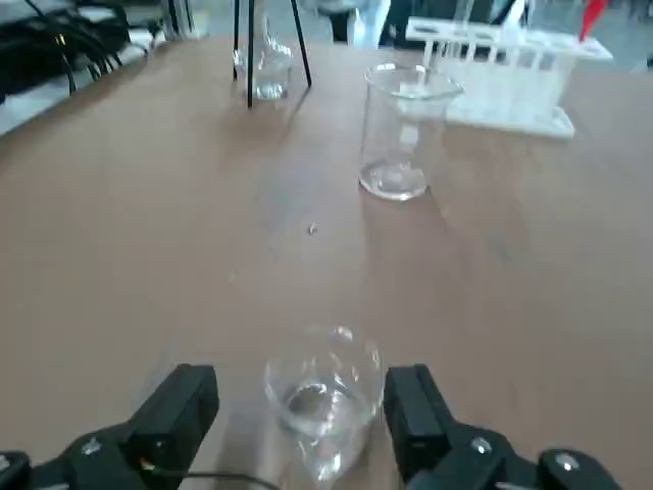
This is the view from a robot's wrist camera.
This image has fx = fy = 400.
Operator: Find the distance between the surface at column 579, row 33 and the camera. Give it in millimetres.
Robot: Its depth is about 462 millimetres.
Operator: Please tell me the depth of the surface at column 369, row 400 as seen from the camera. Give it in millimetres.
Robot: Depth: 220 millimetres.
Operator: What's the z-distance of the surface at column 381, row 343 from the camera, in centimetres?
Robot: That's 24.8 centimetres.
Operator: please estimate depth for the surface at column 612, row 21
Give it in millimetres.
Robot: The depth is 4204 millimetres.
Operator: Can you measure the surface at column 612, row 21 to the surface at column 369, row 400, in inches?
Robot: I get 220.2 inches.
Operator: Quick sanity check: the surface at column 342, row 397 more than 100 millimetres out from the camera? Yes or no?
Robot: yes
